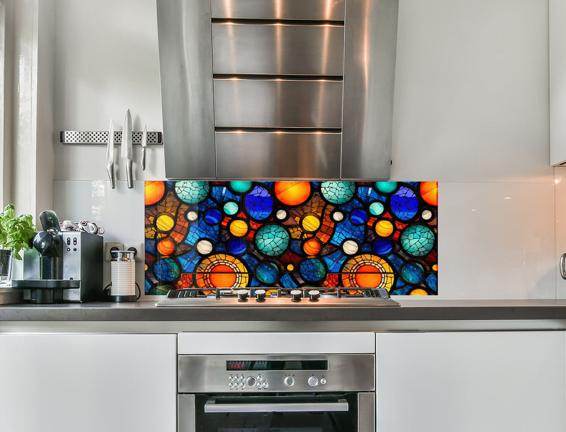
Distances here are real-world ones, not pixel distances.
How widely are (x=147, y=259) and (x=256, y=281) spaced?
50 centimetres

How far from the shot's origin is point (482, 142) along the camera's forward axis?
2.12 m

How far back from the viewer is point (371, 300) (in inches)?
65.9

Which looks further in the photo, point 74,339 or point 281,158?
point 281,158

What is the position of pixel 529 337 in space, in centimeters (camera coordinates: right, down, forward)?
(83, 41, 155)

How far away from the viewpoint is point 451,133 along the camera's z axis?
2123mm

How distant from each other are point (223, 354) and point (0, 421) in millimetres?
743

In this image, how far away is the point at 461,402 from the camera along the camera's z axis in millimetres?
1528

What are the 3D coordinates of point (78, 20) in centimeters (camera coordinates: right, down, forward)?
(-92, -89, 210)

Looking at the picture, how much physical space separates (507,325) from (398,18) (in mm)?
1433

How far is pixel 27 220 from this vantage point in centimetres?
173

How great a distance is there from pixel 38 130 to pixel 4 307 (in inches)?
31.3

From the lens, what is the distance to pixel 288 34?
1869 millimetres

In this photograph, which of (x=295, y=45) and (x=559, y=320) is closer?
(x=559, y=320)

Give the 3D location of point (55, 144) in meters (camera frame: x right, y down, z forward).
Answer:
(-1.02, -0.32, 2.08)

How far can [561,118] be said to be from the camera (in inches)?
79.4

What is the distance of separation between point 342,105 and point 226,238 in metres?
0.77

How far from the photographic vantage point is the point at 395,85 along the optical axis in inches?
83.9

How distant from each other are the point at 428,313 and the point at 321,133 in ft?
2.80

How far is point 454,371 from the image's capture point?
153 cm

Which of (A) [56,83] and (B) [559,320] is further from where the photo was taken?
(A) [56,83]
